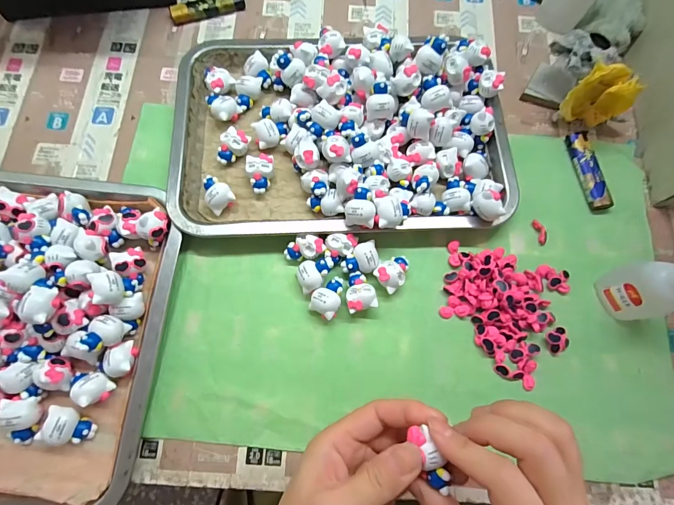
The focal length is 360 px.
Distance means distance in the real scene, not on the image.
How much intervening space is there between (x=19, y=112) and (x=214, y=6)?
0.745 feet

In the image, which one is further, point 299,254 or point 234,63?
point 234,63

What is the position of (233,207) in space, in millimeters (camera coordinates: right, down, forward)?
(-95, -41, 327)

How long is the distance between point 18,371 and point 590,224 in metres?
0.495

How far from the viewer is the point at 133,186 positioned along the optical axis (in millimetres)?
312

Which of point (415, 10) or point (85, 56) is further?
point (415, 10)

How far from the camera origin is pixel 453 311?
0.306 meters

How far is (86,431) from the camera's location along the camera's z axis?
26.2 cm

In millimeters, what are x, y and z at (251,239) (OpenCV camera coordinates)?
(-77, -11, 317)

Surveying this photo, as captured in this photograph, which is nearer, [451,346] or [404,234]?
[451,346]

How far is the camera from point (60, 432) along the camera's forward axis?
25.1cm

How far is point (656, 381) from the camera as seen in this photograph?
294 mm

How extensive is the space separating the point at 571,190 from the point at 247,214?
308 mm

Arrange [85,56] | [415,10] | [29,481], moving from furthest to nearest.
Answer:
[415,10] → [85,56] → [29,481]

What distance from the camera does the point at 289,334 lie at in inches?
11.66

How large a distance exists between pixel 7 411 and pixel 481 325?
0.368m

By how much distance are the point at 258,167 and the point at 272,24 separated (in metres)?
0.195

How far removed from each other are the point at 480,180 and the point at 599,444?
0.773 ft

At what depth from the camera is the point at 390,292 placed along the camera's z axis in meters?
0.300

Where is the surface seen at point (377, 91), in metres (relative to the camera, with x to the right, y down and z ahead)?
(0.037, -0.145, 0.326)

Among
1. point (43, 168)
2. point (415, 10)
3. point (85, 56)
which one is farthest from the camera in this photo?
point (415, 10)

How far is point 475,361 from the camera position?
0.293 metres

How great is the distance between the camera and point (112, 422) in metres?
0.276
